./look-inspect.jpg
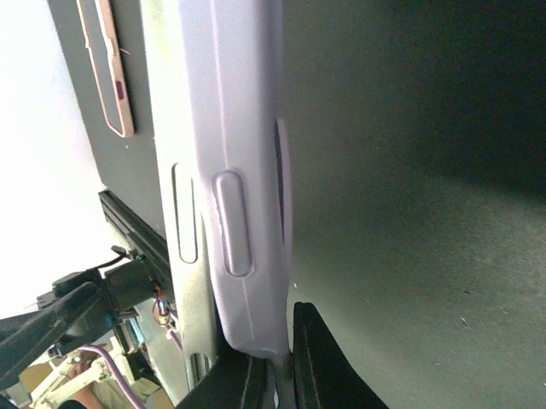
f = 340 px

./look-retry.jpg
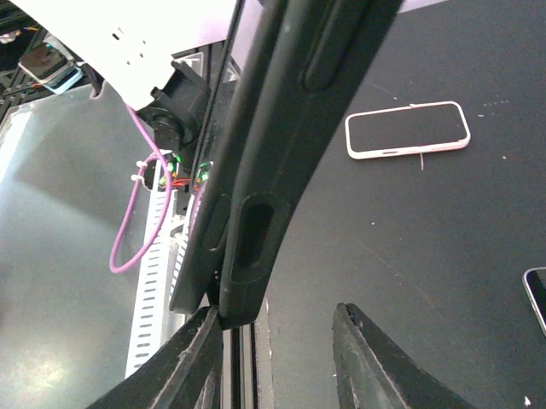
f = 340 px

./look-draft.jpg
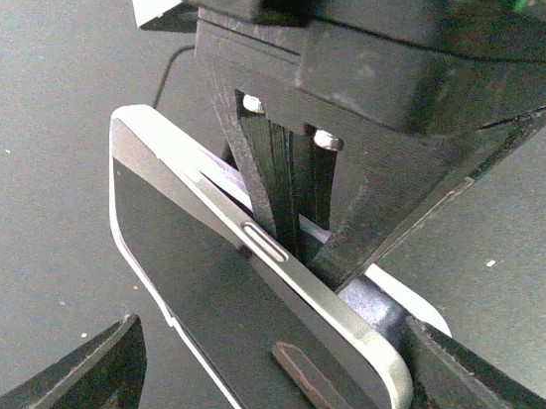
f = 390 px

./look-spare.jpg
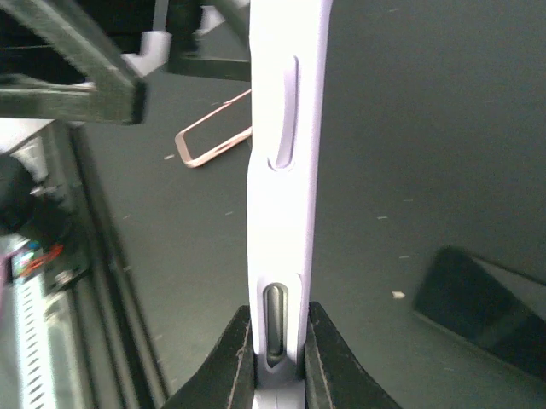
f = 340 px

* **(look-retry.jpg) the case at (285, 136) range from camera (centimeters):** 5.5
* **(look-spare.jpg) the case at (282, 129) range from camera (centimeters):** 5.8
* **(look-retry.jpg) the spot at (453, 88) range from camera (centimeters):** 47.3
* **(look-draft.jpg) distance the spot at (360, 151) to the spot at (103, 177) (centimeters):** 26.1
